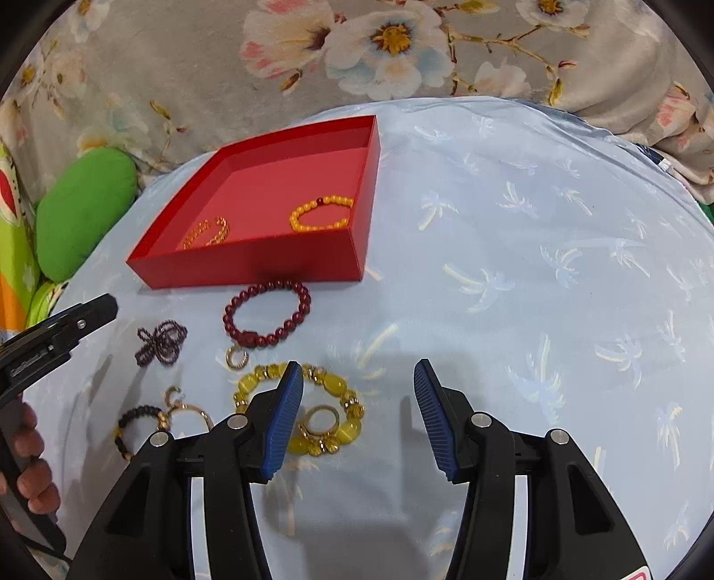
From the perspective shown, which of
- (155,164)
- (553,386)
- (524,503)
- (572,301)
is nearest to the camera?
(524,503)

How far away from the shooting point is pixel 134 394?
16.9cm

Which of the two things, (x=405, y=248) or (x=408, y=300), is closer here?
(x=408, y=300)

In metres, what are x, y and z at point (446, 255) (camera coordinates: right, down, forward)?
(0.066, -0.033, 0.199)

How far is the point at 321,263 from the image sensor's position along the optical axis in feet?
0.606

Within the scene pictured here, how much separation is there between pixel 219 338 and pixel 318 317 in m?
0.080

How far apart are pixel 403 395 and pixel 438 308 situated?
61 millimetres

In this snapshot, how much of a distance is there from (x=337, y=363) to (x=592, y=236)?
0.839 ft

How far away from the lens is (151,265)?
0.673 feet

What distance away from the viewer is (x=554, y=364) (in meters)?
0.133

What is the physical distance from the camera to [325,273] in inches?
7.61

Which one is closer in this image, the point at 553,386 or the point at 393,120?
the point at 553,386

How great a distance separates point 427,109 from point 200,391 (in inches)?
17.50

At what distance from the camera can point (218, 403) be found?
0.158 m

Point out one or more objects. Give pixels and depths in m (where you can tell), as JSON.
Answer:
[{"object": "gold bangle", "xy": [208, 232]}, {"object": "dark red bead bracelet", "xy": [267, 320]}, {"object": "red tray", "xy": [250, 268], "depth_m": 0.196}, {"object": "tangled purple bead strand", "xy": [161, 342]}, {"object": "blue cloth", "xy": [536, 268], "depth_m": 0.177}, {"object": "green cushion", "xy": [83, 219]}]

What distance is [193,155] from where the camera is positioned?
49.1cm

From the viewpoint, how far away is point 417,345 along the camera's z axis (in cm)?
15.9

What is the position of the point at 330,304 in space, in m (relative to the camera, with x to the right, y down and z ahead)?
(-0.019, 0.003, 0.189)
